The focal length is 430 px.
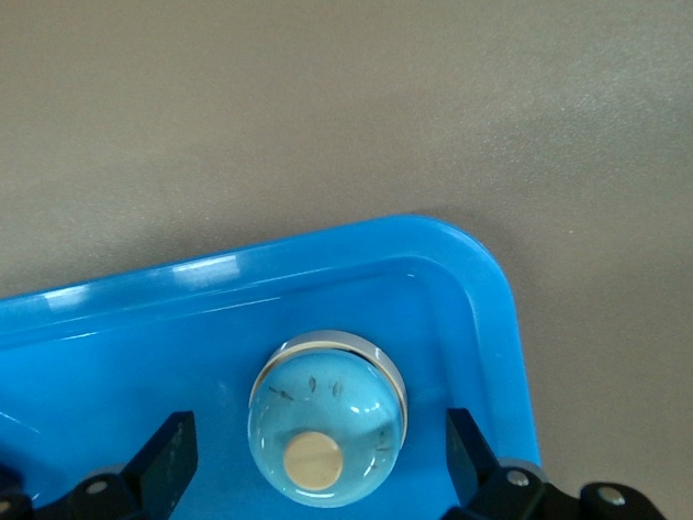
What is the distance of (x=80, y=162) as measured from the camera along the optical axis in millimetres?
181

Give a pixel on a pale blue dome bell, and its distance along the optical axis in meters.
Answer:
(326, 419), 0.142 meters

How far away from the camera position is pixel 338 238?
13.9 centimetres

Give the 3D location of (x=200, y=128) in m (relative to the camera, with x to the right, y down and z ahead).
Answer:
(-0.059, -0.054, 0.172)

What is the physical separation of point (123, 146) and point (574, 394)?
0.696 feet

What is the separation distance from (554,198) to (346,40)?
99mm

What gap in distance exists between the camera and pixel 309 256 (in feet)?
0.465

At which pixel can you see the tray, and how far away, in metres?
(483,283), 0.137 metres

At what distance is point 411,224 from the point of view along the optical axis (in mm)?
136

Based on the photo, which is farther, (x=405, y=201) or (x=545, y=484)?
(x=405, y=201)

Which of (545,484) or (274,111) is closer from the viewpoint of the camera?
(545,484)

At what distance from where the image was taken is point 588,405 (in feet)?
0.559

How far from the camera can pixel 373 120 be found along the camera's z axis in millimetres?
164

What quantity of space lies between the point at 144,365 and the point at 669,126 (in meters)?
0.231

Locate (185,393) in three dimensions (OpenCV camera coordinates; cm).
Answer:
(-7.2, 5.9, 18.8)

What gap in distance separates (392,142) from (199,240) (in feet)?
0.293

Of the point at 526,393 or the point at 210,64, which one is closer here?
the point at 526,393

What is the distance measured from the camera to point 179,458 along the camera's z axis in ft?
0.442

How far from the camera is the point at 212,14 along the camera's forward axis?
0.543 feet
